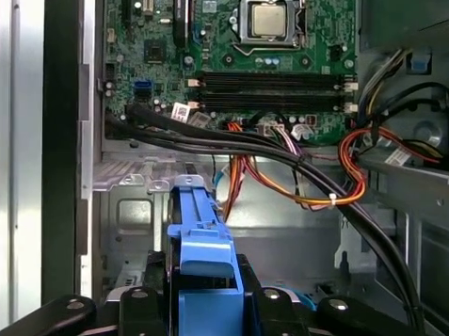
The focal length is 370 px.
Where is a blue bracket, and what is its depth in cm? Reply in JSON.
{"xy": [210, 313], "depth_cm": 11.4}
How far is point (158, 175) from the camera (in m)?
0.274
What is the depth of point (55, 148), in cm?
20.3
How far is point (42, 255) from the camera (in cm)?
20.3
